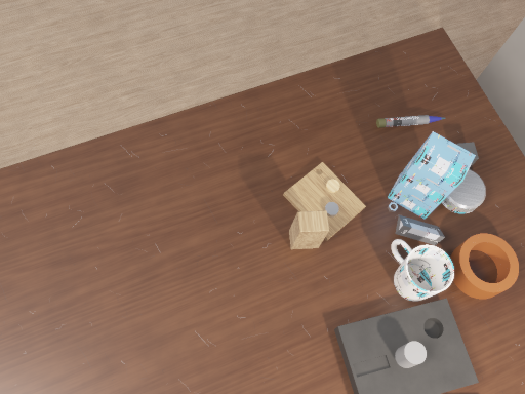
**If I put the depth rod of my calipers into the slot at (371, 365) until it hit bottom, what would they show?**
approximately 0.004 meters

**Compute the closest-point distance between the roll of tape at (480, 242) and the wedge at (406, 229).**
approximately 0.033 meters

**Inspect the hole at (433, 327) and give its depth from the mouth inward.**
approximately 0.019 meters

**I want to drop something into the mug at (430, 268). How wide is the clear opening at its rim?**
approximately 0.078 meters

